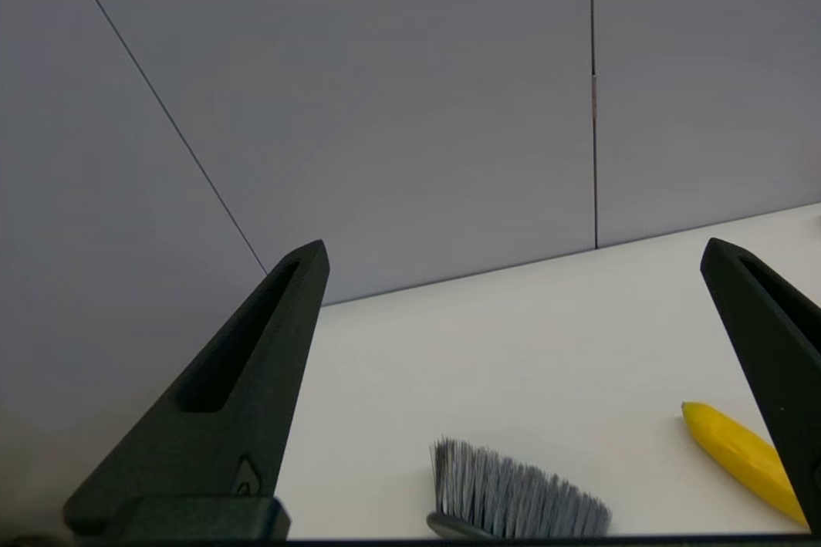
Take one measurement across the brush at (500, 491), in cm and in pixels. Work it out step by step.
True size ≈ 12.7 cm
Edge pixels: (435, 487), (596, 498)
Size in the image = √((596 - 435)² + (498 - 487)²) = 161 px
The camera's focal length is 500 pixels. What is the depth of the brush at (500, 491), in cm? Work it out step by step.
Depth = focal length · true size / size in the image = 500 · 12.7 / 161 = 39.4 cm
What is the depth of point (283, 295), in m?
0.10
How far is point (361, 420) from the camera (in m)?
0.51
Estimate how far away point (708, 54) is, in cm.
48.9
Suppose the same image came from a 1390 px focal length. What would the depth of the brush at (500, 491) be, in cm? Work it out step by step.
Depth = focal length · true size / size in the image = 1390 · 12.7 / 161 = 109.6 cm
